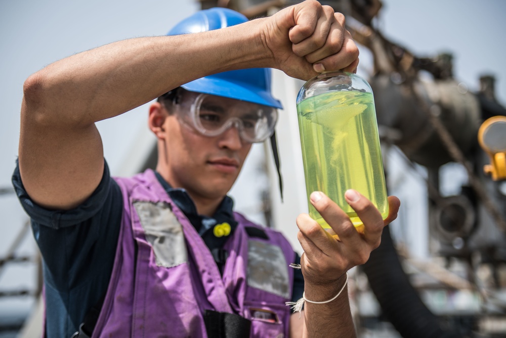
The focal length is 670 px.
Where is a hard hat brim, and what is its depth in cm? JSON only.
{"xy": [233, 90], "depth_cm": 108.5}
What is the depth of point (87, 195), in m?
0.89
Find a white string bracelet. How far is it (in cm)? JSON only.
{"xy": [303, 299], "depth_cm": 86.9}
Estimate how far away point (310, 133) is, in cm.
82.4
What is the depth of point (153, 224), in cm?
97.8
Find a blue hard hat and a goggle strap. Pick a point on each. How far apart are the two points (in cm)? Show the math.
Blue hard hat: pixel (232, 78), depth ≈ 111.8 cm
Goggle strap: pixel (277, 161), depth ≈ 104.6 cm
Gap across the image ≈ 15.8 cm
Depth gap = 111.8 - 104.6 = 7.2 cm
Distance = √(gap across the image² + depth gap²) = √(15.8² + 7.2²) = 17.4 cm
